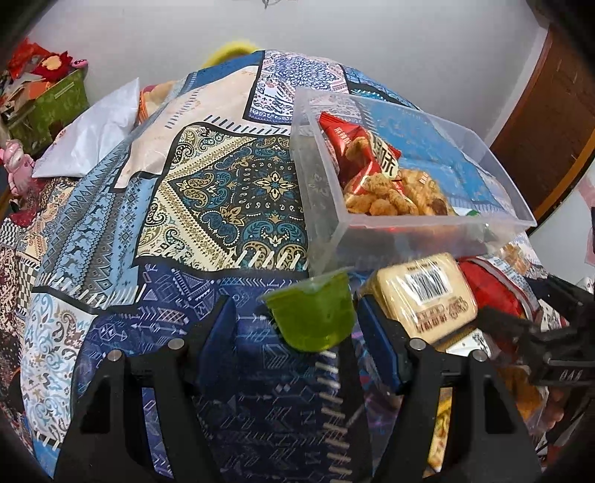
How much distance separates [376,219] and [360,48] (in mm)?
1350

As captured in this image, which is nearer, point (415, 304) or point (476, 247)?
point (415, 304)

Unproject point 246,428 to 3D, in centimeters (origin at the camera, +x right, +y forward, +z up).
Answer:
(-2.9, 9.6, -10.8)

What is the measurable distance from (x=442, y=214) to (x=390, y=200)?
89 mm

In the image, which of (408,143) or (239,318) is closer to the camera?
(239,318)

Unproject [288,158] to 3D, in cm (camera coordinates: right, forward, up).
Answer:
(-1.0, 23.6, 8.8)

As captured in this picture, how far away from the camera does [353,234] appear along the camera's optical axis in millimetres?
110

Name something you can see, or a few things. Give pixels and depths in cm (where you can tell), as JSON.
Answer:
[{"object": "white pillow", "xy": [93, 134]}, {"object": "brown wooden door", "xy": [550, 112]}, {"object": "patchwork bedspread", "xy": [231, 186], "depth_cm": 20.5}]

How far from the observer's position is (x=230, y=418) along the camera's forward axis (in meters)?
0.10

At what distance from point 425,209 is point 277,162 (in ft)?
0.50

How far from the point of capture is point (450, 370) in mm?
59

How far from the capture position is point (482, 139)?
4.674 feet

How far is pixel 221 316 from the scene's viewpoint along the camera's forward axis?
0.09 meters

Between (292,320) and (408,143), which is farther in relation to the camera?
(408,143)

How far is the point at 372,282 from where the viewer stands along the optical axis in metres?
0.13

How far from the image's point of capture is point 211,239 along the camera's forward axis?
0.574 ft

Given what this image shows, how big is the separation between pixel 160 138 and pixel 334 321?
26.7 cm

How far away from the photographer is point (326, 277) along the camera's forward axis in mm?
110
